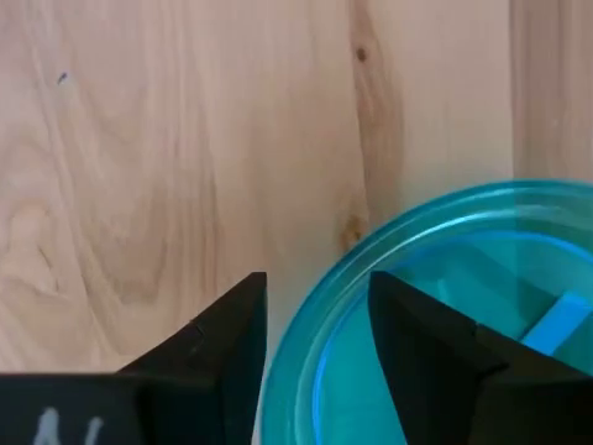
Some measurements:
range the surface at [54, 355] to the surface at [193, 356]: 0.103 meters.
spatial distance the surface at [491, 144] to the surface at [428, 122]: 0.023 meters.
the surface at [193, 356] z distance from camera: 0.061 meters.
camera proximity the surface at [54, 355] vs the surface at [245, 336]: The surface at [245, 336].
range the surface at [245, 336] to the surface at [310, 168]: 0.068 meters.
